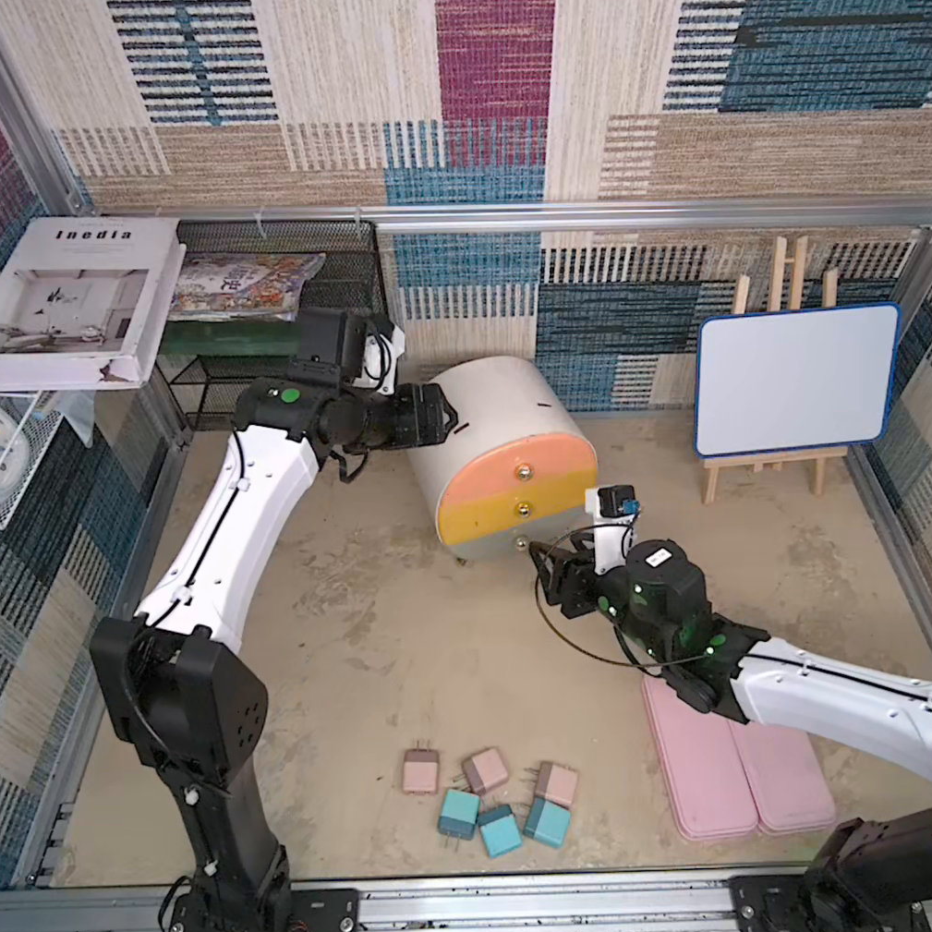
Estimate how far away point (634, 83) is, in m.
0.843
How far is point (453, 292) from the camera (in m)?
1.083
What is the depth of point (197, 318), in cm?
82.9
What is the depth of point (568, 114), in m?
0.869
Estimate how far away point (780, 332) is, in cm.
100.7
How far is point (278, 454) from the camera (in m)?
0.555
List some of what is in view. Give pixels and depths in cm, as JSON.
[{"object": "wooden easel", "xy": [714, 466], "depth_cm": 107.8}, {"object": "blue framed whiteboard", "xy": [767, 381], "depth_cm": 103.0}, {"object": "green book", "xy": [210, 338], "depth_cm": 97.3}, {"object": "white magazine box", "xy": [91, 297], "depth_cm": 77.2}, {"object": "colourful snack bag", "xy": [210, 286], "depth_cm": 85.7}]
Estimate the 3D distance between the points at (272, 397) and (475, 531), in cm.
41.1
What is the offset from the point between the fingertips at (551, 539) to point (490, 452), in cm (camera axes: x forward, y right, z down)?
1.7, -7.3, -10.6
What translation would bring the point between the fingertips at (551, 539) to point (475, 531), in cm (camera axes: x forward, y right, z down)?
10.3, -9.3, -0.3
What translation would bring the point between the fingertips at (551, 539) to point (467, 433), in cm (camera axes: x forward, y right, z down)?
4.8, -10.2, -13.0
